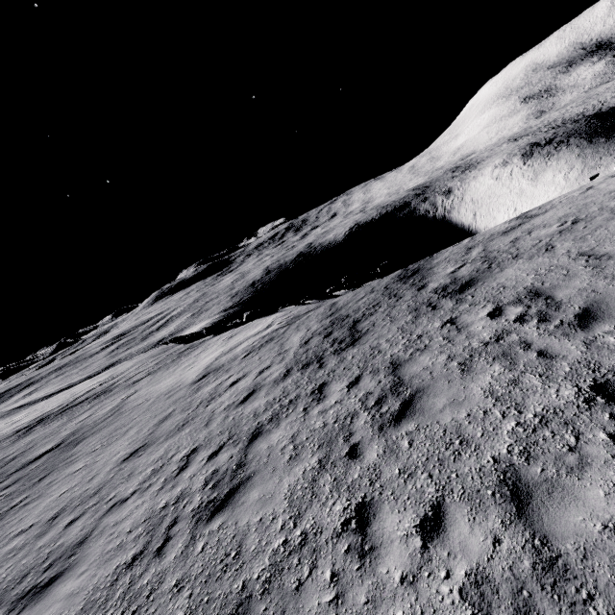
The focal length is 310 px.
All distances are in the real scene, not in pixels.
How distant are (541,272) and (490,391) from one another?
206 inches

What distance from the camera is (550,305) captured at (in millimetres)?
7238

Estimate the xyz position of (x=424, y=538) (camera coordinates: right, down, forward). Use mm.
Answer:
(1512, 2993, 3982)

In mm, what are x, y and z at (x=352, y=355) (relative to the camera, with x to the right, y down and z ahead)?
(1396, 1486, 9609)

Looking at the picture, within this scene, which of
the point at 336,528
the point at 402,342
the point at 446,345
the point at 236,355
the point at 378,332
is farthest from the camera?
the point at 236,355

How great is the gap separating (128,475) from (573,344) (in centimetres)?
1169

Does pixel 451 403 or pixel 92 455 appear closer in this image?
pixel 451 403

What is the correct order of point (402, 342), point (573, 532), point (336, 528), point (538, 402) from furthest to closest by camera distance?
point (402, 342) → point (538, 402) → point (336, 528) → point (573, 532)

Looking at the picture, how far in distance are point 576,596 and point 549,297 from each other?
254 inches

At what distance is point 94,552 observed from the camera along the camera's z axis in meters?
6.71

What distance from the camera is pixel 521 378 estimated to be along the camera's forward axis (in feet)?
18.5

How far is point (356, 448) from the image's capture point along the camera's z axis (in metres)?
5.96

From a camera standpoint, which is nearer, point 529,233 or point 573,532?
point 573,532

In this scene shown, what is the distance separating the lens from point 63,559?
6895 millimetres

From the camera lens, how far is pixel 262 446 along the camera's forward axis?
7430mm

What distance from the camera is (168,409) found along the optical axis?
12.8m

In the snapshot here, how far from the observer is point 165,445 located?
9898 mm

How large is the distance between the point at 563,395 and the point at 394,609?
3.99 metres

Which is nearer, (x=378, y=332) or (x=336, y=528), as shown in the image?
(x=336, y=528)

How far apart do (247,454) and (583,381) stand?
6829 millimetres

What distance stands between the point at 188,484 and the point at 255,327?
12937 millimetres

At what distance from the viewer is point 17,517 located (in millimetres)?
9719

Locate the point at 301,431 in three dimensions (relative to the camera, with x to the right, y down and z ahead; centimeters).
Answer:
(-15, 293, 724)
